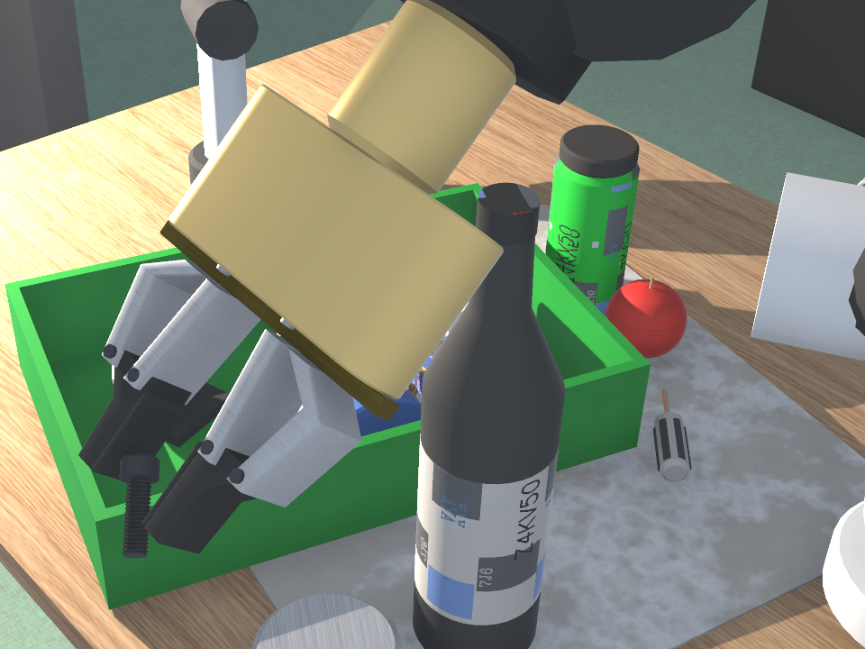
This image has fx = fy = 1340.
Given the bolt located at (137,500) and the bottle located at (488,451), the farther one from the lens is the bottle.
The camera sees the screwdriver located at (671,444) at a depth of 929 millimeters.
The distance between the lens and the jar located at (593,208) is 1003 millimeters.
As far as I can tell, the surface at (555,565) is 863 millimeters from the camera.
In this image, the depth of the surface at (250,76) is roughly 1413 millimeters.
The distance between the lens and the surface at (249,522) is 831 millimeters.
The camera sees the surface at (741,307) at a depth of 1106 millimeters.
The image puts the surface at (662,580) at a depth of 856 millimeters.
